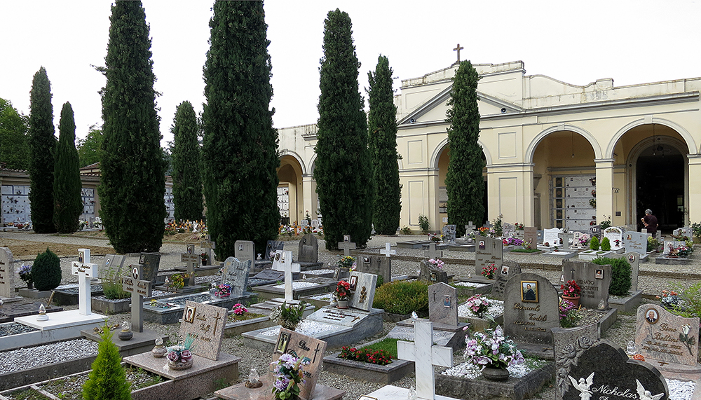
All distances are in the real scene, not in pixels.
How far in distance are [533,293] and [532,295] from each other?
0.03m

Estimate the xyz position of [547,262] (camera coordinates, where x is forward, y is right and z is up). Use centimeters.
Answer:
(1313, 527, -167)

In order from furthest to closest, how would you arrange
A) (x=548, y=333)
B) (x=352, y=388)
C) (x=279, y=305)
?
1. (x=279, y=305)
2. (x=548, y=333)
3. (x=352, y=388)

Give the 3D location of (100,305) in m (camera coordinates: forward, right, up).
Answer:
(8.21, -4.18, -1.77)

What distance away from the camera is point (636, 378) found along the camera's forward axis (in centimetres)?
312

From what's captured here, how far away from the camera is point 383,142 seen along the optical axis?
2241 centimetres

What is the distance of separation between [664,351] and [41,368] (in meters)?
5.93

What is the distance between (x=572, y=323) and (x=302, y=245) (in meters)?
7.99

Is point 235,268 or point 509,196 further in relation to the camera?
point 509,196

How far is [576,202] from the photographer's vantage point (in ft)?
77.7

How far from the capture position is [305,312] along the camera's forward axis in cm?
746

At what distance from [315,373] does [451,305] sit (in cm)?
285

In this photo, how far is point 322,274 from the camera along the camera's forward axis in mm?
11156

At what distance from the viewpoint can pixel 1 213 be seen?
2844cm

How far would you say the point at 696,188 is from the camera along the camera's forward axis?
60.2 feet

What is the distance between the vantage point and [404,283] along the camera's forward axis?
8.00 metres

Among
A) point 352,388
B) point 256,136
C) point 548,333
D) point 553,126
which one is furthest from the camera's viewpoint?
point 553,126

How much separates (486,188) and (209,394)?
22.8m

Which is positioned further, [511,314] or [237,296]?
[237,296]

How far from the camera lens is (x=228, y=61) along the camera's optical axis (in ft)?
43.2

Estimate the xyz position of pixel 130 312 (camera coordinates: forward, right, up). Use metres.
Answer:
(8.12, -3.65, -1.87)

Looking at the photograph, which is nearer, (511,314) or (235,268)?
(511,314)

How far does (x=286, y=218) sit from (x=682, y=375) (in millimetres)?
26918
